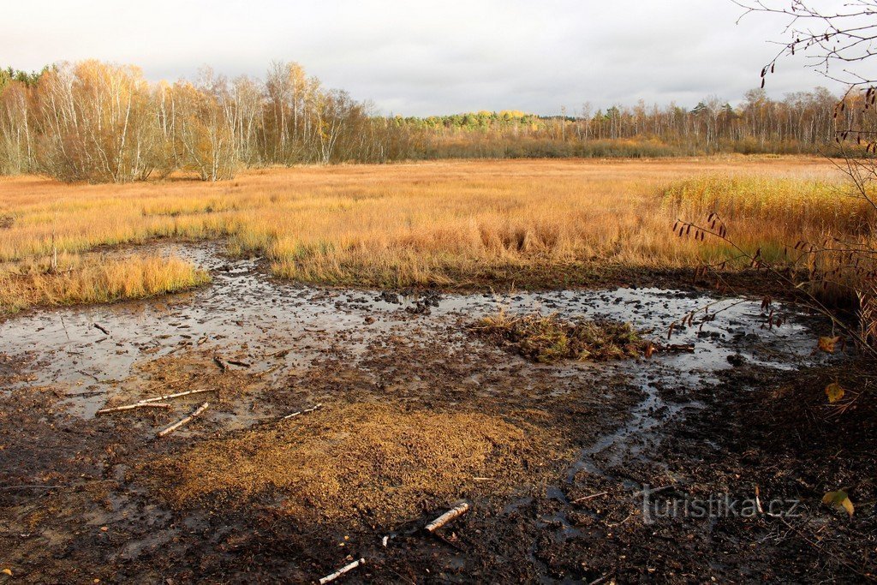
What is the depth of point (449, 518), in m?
3.992
